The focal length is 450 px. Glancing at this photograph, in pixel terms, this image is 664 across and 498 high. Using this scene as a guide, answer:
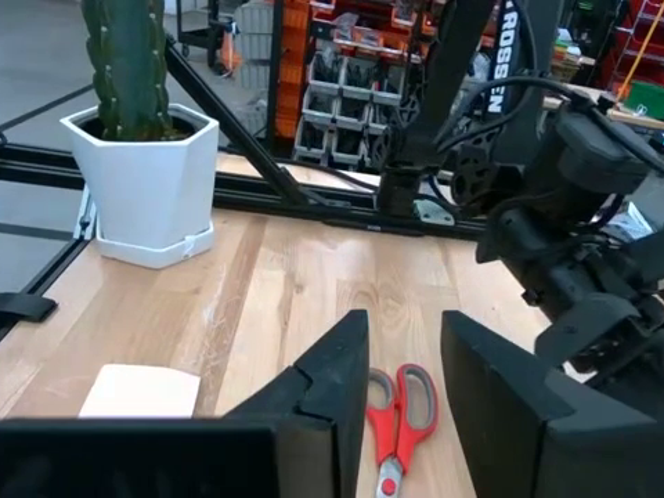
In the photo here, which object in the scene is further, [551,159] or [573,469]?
[551,159]

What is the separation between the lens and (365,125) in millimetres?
2067

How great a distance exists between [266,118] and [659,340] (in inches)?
97.44

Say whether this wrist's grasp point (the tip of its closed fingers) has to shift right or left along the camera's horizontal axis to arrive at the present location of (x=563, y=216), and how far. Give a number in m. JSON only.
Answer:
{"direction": "right", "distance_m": 0.145}

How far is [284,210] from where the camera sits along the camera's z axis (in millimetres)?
610

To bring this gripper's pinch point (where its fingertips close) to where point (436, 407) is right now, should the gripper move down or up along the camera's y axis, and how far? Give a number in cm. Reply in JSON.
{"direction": "down", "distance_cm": 11.4}

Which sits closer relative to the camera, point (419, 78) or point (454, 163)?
point (454, 163)

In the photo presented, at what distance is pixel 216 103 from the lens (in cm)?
53.1

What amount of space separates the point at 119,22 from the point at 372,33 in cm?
186.4

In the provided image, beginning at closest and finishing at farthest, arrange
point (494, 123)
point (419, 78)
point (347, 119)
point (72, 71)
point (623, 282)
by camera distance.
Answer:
point (623, 282) < point (494, 123) < point (419, 78) < point (347, 119) < point (72, 71)

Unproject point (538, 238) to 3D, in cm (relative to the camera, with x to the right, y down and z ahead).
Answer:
(14.9, -0.8, 31.2)

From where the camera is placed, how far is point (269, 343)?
1.359 feet

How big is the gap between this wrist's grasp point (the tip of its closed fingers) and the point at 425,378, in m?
0.305

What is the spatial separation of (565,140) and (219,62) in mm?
3878

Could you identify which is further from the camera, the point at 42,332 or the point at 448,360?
the point at 42,332

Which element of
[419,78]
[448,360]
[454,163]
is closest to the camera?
[448,360]

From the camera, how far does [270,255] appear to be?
1.752 ft

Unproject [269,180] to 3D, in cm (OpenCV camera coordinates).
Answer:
(-8.1, -8.9, 58.8)

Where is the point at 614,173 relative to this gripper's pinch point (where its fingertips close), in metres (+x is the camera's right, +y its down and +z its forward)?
(0.157, -0.066, 0.155)

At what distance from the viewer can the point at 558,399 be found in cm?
6.1

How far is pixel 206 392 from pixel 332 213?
0.312 m

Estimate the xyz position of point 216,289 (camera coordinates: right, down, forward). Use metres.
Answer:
(-0.118, 0.042, 0.468)

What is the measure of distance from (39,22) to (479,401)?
230.62 inches

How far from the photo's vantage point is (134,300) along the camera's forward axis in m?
0.439

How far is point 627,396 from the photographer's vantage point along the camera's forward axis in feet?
0.809

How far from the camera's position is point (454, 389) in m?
0.091

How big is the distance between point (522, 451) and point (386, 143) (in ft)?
1.740
